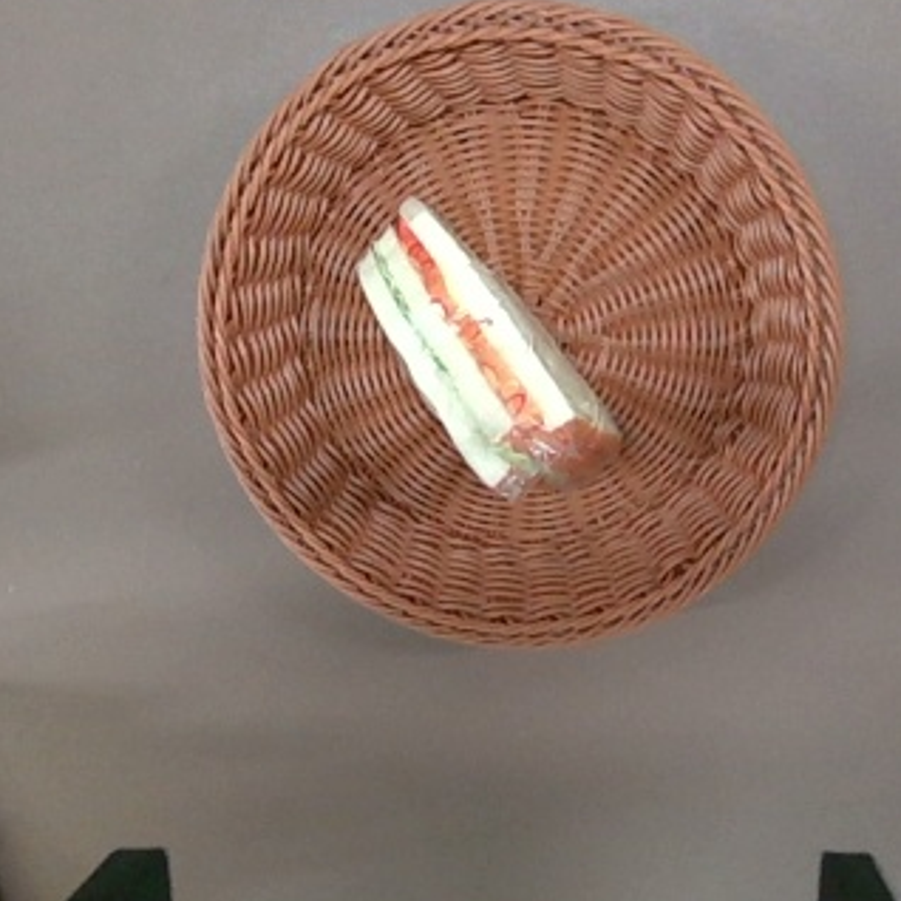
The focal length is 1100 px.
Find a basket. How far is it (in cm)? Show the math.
Pixel: (619, 182)
Edges: (519, 1), (519, 644)
Size in pixels = 644 − 1 = 643 px
True size ≈ 29.1 cm
Depth = focal length × true size ÷ size in pixels = 1100 × 29.1 ÷ 643 = 49.8 cm
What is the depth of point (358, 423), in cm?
55.6
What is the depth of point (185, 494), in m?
0.575
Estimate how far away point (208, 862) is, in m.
0.639
